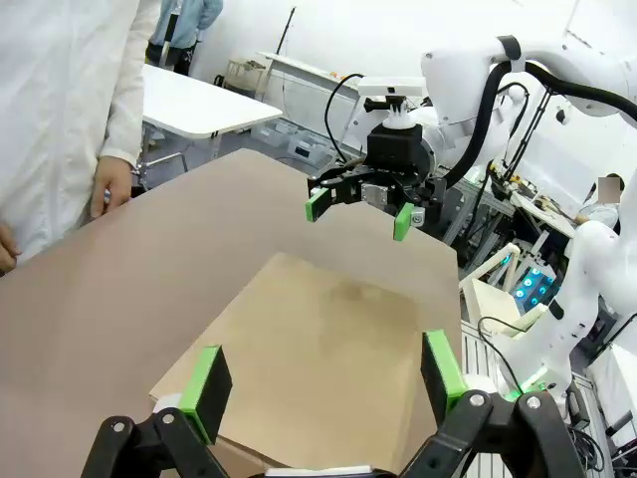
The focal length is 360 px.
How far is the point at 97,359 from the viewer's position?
32.2 cm

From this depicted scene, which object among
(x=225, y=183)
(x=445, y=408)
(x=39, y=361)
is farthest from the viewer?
(x=225, y=183)

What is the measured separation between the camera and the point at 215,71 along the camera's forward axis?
373.4 cm

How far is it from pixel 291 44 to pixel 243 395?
3.866 metres

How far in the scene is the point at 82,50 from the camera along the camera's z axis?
357 millimetres

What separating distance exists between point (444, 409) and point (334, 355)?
0.215 m

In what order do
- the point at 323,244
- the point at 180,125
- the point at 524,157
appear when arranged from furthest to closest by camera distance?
1. the point at 524,157
2. the point at 180,125
3. the point at 323,244

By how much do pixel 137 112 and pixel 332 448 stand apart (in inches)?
23.10

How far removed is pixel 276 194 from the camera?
764 millimetres

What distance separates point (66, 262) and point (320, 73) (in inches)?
123.37

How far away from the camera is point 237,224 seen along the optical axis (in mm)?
625

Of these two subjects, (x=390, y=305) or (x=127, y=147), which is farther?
(x=127, y=147)

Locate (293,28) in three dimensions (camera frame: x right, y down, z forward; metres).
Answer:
(-0.273, -2.268, 3.324)

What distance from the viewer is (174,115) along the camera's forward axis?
109.7 cm

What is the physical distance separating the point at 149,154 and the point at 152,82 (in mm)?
893

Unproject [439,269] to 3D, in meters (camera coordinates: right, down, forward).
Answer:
(0.235, 0.048, 0.679)

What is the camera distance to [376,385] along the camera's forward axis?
0.291 m

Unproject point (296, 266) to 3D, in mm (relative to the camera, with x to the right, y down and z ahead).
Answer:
(-26, 25, 416)

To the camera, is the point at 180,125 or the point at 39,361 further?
the point at 180,125

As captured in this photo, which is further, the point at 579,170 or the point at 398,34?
the point at 398,34

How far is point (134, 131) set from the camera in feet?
1.769

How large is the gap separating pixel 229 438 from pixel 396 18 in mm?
3833

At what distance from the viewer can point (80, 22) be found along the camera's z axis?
1.076 ft
